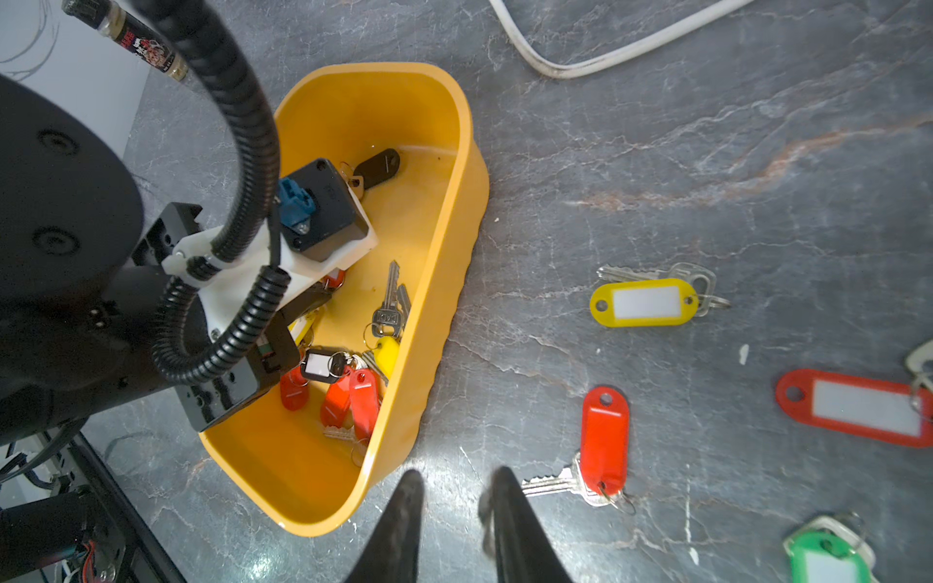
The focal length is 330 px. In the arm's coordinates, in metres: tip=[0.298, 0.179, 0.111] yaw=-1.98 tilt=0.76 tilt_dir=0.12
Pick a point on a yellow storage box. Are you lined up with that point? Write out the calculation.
Yellow storage box: pixel (429, 312)
Spot straight below the gripper: (537, 415)
Gap right in the image: about -0.044 m
Gap up in the image: about 0.052 m
Image right, in the arm's axes = (cos(yaw), sin(yaw)) = (cos(-1.98), sin(-1.98)) = (-0.398, -0.917)
Image up, in the arm's axes = (-sin(yaw), cos(yaw)) = (0.917, -0.398)
Move = gap right * image right + gap up * image up = -0.044 * (-0.398, -0.917) + 0.052 * (0.917, -0.398) = (0.065, 0.020) m
Target = tip + move = (0.298, 0.179) + (0.065, 0.020) = (0.363, 0.199) m
Length of the move = sqrt(0.065^2 + 0.020^2) = 0.068 m
Lined up (within 0.02 m)? 0.068 >= 0.02, so no
